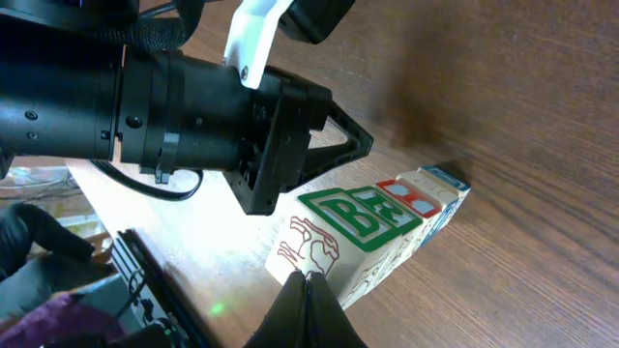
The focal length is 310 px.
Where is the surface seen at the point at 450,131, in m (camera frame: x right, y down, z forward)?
(0.097, -0.028, 0.212)

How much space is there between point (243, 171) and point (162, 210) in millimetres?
335

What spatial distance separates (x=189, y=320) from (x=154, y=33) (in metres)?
0.388

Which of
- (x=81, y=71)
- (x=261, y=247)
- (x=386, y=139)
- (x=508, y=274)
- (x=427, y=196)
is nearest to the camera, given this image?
(x=81, y=71)

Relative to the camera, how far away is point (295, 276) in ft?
0.285

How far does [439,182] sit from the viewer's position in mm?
191

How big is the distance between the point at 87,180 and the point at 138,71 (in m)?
0.598

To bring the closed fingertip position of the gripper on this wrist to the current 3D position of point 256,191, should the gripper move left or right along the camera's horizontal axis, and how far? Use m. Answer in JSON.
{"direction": "left", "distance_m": 0.023}

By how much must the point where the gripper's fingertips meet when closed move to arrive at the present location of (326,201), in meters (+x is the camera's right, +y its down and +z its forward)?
(0.007, -0.024, 0.020)

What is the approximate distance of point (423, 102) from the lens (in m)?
0.222

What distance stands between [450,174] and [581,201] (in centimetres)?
7.0

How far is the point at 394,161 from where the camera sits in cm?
23.7

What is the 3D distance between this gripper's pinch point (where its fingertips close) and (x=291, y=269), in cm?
1.2

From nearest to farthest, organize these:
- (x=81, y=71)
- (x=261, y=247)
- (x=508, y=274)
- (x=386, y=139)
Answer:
(x=81, y=71)
(x=508, y=274)
(x=386, y=139)
(x=261, y=247)

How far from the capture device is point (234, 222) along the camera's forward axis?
13.87 inches

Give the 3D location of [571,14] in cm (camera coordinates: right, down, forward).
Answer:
(14.6, -8.7, 17.2)

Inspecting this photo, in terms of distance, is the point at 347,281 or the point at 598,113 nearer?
the point at 347,281

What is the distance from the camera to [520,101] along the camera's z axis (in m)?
0.187

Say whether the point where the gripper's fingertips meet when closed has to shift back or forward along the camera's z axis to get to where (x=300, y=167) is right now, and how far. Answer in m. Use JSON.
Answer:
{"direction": "forward", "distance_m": 0.058}

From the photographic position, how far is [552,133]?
0.587ft

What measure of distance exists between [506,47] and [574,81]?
41mm

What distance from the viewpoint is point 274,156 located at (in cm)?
14.3

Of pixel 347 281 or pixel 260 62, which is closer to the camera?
pixel 347 281

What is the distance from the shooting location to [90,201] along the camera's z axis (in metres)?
0.607

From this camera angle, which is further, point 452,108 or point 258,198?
point 452,108

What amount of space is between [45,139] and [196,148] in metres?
0.057

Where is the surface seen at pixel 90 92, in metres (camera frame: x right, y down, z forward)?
(-0.085, -0.032, 0.123)
